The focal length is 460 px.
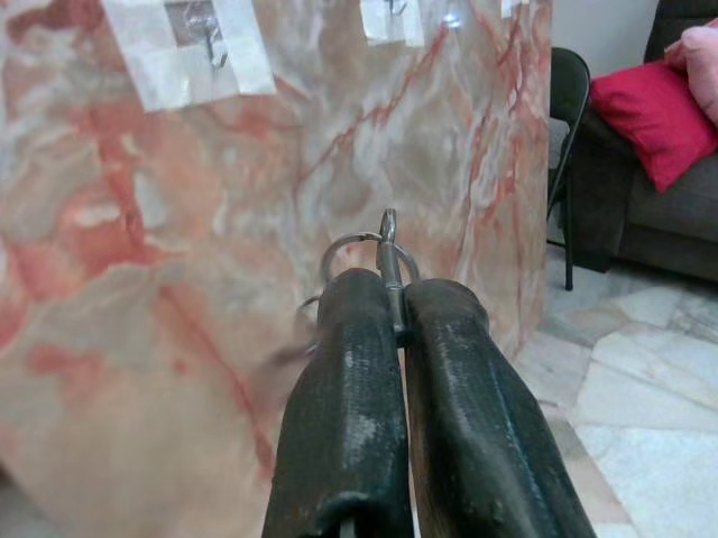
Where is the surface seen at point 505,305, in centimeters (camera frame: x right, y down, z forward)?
(24.5, 6.3, 79.0)

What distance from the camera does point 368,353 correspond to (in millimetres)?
67

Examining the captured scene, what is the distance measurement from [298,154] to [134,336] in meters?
0.179

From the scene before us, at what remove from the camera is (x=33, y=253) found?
0.232 metres

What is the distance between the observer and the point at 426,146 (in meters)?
0.503

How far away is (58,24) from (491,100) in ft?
1.682

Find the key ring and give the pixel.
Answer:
[366, 248]

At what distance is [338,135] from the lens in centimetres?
39.1

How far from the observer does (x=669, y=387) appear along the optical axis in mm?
1056

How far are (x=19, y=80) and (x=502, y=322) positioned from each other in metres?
0.730

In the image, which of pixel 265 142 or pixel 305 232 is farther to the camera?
pixel 305 232

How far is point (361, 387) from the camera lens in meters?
0.061

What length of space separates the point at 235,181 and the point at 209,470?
21.9 cm

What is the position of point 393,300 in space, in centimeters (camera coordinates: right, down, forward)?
(0.6, 0.7, 9.7)

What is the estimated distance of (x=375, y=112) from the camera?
42.3 cm

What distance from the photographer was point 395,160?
0.462 metres

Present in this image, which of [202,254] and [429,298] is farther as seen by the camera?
[202,254]

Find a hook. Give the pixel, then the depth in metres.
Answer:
(209, 31), 0.284 metres
